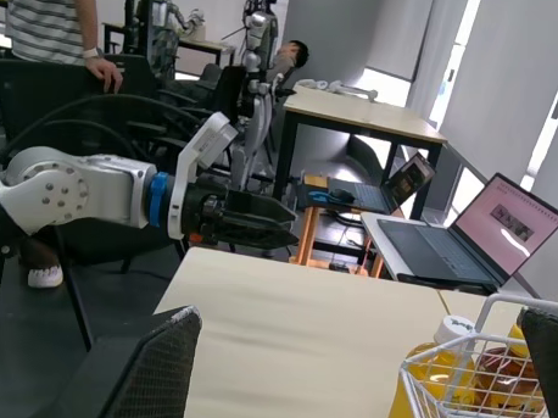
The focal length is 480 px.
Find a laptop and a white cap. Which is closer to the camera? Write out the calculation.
Laptop: pixel (508, 222), depth ≈ 120.5 cm
White cap: pixel (453, 325), depth ≈ 36.0 cm
Compare the depths: 36.0 < 120.5
Closer to the camera: white cap
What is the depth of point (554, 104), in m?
1.387
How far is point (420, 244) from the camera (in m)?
1.227
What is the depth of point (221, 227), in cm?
46.1
